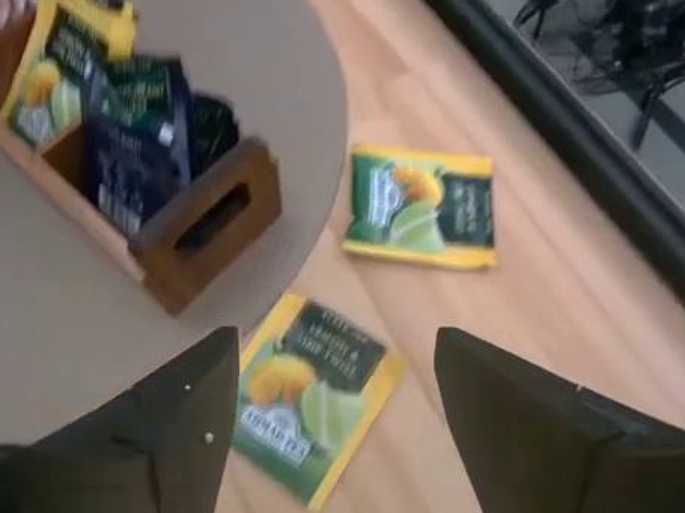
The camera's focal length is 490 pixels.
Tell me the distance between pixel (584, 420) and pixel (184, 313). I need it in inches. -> approx. 7.7 inches
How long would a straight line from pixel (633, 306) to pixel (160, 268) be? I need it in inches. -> approx. 8.7 inches
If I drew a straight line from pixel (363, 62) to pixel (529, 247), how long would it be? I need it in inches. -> approx. 5.8 inches
